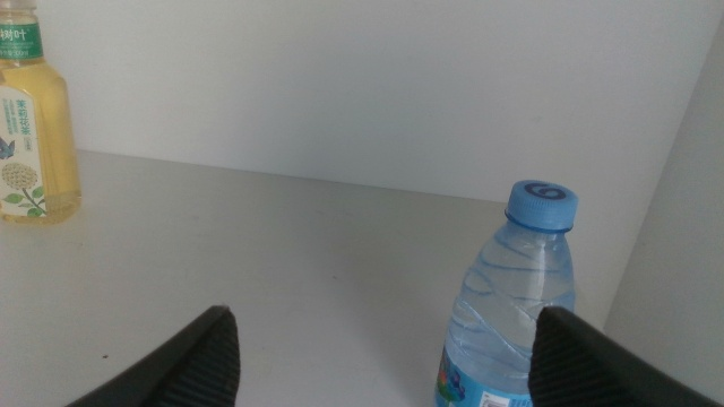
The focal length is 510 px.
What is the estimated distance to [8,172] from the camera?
45.2 centimetres

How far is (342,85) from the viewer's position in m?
0.601

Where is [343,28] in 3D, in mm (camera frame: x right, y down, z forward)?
(-20, -194, 570)

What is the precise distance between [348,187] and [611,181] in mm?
325

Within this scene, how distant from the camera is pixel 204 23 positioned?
577mm

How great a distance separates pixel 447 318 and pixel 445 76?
29.3cm

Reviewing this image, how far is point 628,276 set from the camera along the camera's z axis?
65.8 centimetres

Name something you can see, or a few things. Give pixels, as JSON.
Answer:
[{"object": "blue-capped water bottle", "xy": [510, 311]}]

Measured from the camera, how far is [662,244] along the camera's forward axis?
0.593 m

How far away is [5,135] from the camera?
0.436 metres

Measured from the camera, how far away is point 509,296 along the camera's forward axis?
248 mm

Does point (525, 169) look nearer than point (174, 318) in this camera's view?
No

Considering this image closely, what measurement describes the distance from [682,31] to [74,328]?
0.634 meters

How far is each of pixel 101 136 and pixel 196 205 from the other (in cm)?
20.1

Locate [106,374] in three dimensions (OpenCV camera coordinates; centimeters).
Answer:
(-16.0, 10.8, 32.4)

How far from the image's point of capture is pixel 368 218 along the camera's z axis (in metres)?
0.571

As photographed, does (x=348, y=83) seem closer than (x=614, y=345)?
No

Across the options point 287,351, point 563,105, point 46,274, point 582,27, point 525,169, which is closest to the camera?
point 287,351
